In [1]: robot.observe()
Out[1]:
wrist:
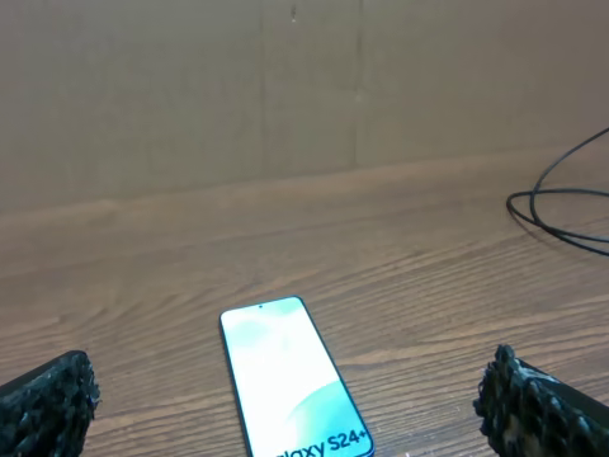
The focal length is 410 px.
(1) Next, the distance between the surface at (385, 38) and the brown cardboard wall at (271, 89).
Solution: 18.2 cm
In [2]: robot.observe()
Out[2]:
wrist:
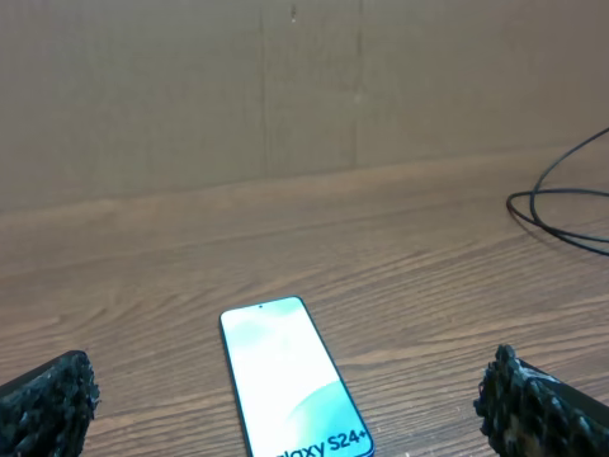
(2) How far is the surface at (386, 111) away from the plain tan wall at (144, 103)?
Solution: 35.5 cm
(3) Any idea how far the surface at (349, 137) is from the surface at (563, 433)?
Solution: 59.8 cm
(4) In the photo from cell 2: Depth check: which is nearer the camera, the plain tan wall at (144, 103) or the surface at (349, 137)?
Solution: the plain tan wall at (144, 103)
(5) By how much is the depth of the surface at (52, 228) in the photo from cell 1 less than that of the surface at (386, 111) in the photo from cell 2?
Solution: 13.6 cm
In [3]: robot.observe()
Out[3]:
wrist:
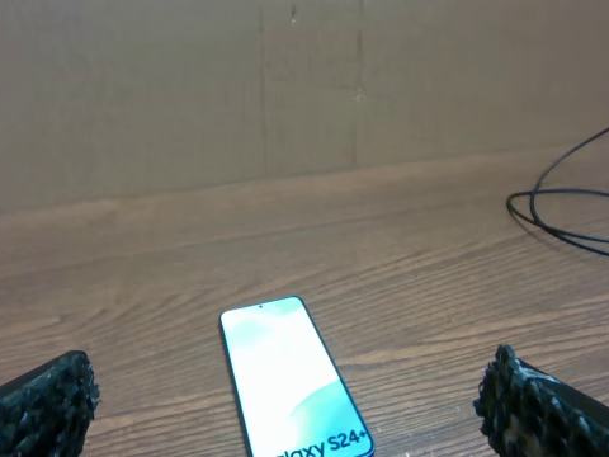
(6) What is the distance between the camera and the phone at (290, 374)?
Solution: 29.8 cm
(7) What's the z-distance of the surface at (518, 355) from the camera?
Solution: 32.6 cm
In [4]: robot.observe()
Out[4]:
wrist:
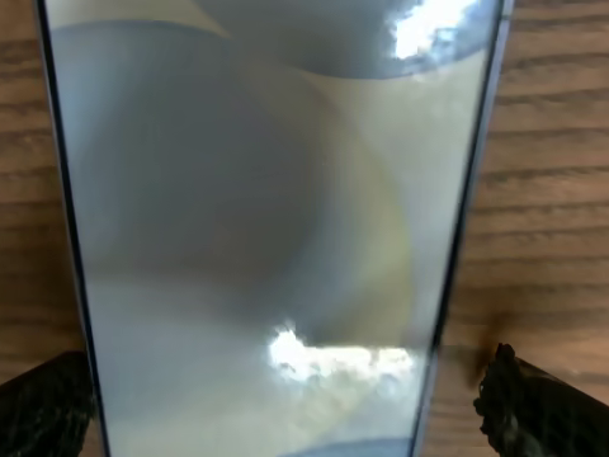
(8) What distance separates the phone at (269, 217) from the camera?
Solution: 7.6 cm
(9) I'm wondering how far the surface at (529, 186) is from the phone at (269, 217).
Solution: 5.4 cm
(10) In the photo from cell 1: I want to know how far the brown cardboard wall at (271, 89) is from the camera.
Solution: 57.4 cm
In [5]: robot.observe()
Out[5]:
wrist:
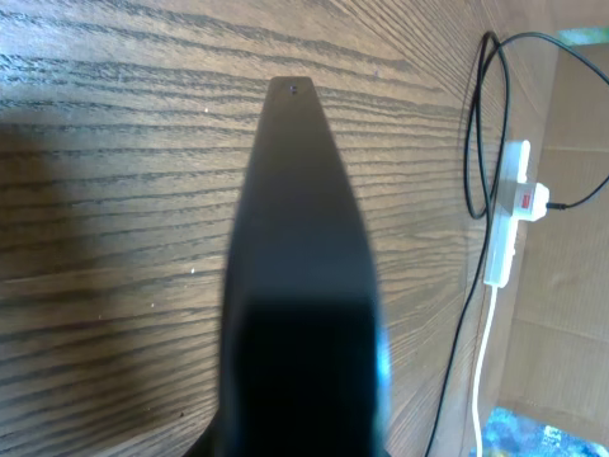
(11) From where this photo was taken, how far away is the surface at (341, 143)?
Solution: 22.5 cm
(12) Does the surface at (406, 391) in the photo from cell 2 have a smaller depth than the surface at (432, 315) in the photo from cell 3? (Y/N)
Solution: Y
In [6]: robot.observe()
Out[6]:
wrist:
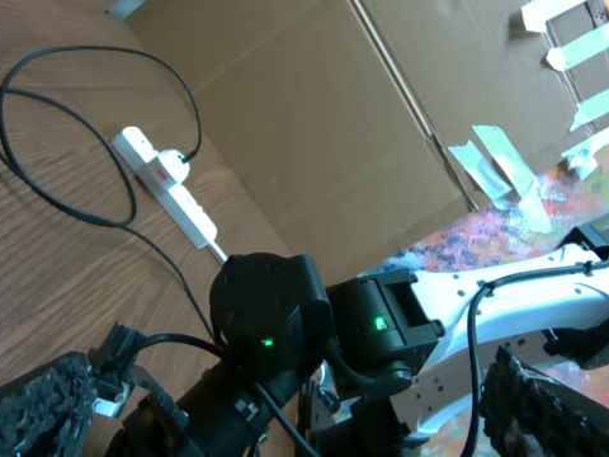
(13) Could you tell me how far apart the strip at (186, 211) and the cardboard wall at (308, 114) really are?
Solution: 45.1 cm
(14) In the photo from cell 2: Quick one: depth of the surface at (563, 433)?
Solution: 7.3 cm
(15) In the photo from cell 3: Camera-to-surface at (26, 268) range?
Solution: 43.0 cm
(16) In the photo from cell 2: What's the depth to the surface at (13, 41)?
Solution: 45.9 cm
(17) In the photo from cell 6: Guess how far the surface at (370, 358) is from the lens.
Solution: 27.5 cm
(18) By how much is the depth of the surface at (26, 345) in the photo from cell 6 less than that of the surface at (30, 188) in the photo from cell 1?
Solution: 22.2 cm
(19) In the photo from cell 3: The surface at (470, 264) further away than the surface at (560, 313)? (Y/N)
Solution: Y
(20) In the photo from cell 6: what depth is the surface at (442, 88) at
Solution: 91.8 cm
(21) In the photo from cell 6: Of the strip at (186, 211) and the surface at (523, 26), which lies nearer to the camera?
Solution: the strip at (186, 211)
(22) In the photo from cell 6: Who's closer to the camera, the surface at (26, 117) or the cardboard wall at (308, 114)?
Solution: the surface at (26, 117)
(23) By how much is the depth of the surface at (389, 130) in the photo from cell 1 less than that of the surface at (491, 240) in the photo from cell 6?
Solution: 39.2 cm
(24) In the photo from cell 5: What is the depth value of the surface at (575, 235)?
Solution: 86.6 cm
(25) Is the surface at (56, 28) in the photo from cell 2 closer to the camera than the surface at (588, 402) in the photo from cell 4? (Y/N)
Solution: N
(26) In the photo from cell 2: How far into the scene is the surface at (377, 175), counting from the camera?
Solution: 64.1 cm
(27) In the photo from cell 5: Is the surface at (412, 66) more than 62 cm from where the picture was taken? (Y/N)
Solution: N
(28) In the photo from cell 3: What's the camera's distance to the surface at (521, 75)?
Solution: 69.1 cm
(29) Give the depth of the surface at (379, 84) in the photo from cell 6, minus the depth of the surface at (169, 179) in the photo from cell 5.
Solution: 78.1 cm
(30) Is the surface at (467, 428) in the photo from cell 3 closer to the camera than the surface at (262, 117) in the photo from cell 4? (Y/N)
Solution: N
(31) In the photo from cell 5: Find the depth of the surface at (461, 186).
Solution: 42.6 cm
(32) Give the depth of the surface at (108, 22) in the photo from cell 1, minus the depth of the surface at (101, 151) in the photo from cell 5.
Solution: 36.2 cm
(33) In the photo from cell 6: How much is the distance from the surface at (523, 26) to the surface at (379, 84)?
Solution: 31.8 cm
